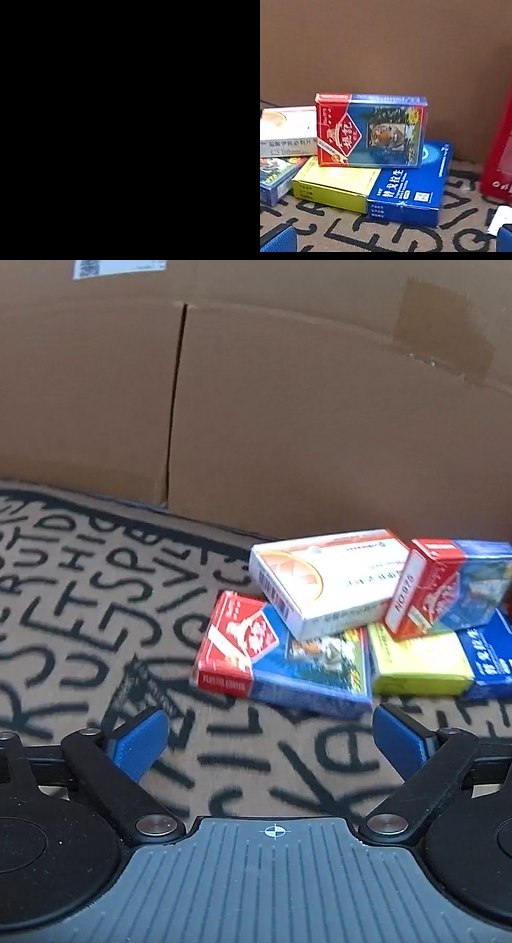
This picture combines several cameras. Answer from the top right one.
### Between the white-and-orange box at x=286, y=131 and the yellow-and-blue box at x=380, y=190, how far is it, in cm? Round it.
10 cm

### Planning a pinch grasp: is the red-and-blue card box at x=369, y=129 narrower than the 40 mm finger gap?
No

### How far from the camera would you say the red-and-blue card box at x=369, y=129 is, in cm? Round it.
29 cm

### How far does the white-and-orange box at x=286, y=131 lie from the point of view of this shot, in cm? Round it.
31 cm

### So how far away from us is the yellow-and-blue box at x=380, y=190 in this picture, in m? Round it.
0.28 m

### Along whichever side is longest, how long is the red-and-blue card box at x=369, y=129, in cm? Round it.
9 cm

